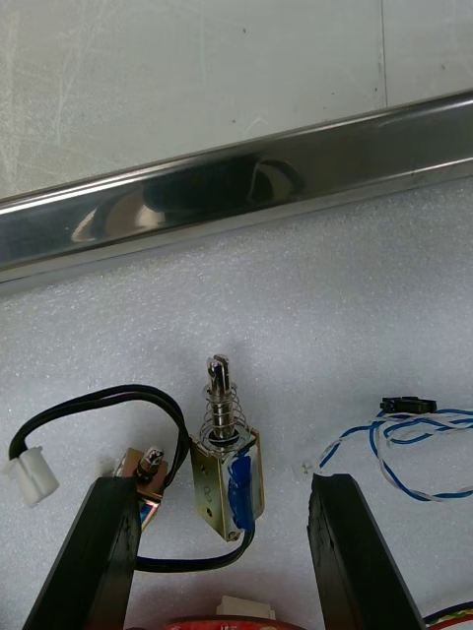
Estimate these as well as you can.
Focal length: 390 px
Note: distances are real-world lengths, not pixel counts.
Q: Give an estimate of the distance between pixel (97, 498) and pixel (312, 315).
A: Approx. 2.9 in
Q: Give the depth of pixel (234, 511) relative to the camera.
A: Approx. 3.7 in
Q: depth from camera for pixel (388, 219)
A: Approx. 4.0 in
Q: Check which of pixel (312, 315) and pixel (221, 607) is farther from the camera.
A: Pixel (221, 607)
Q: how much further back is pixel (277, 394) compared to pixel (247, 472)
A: Approx. 1.0 in
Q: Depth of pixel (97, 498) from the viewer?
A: Approx. 3.6 in
